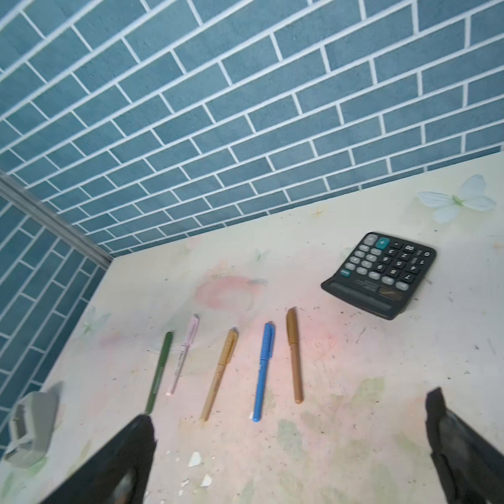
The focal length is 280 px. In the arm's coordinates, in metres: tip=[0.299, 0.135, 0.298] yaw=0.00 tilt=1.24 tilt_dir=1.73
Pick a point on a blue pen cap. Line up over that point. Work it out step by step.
Blue pen cap: at (269, 338)
Going straight down, the gripper lands at: (399, 501)
Error right in the picture ≈ -0.152 m
Error up in the picture ≈ 0.202 m
Picture right, in the arm's axes = (cos(yaw), sin(yaw)) = (cos(0.00), sin(0.00)) = (1.000, 0.000)
Picture up, in the arm's axes = (-sin(yaw), cos(yaw)) = (0.000, 1.000)
Move = error right × picture right + error up × picture up = -0.152 × (1.000, 0.000) + 0.202 × (0.000, 1.000) = (-0.152, 0.202) m
New position = tip + move = (0.299, 0.135) + (-0.152, 0.202) = (0.147, 0.337) m
Length of the move = √((-0.152)² + 0.202²) = 0.253 m
Lined up before the move (within 0.02 m)? 0.253 ≥ 0.02, so no
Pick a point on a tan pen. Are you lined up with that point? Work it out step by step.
Tan pen: at (229, 343)
Going straight down, the gripper lands at: (399, 501)
Error right in the picture ≈ -0.228 m
Error up in the picture ≈ 0.209 m
Picture right, in the arm's axes = (cos(yaw), sin(yaw)) = (cos(0.00), sin(0.00)) = (1.000, 0.000)
Picture up, in the arm's axes = (-sin(yaw), cos(yaw)) = (0.000, 1.000)
Move = error right × picture right + error up × picture up = -0.228 × (1.000, 0.000) + 0.209 × (0.000, 1.000) = (-0.228, 0.209) m
New position = tip + move = (0.299, 0.135) + (-0.228, 0.209) = (0.071, 0.344) m
Length of the move = √((-0.228)² + 0.209²) = 0.309 m
Lined up (within 0.02 m)? 0.309 ≥ 0.02, so no
